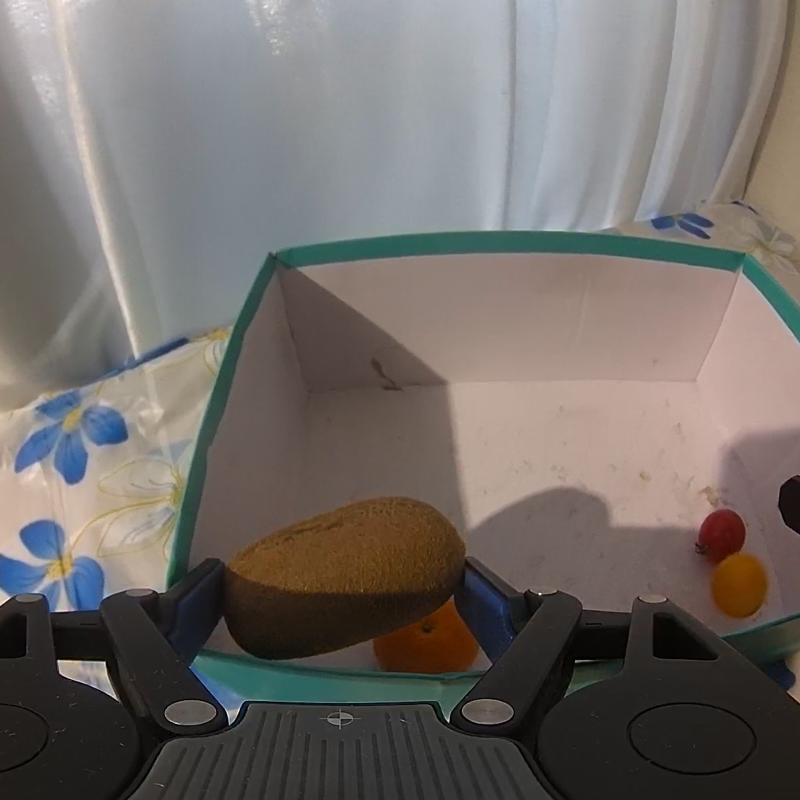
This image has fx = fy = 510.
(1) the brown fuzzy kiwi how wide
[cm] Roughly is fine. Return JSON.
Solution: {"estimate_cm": 4}
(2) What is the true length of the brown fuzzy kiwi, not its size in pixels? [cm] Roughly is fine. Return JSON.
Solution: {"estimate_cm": 7}
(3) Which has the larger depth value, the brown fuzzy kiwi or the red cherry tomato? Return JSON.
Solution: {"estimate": "red cherry tomato"}
